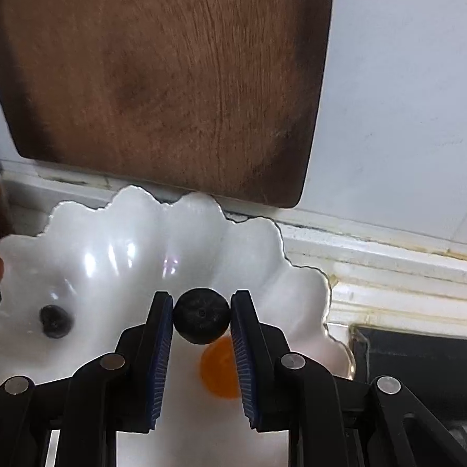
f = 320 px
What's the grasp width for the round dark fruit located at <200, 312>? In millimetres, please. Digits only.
22
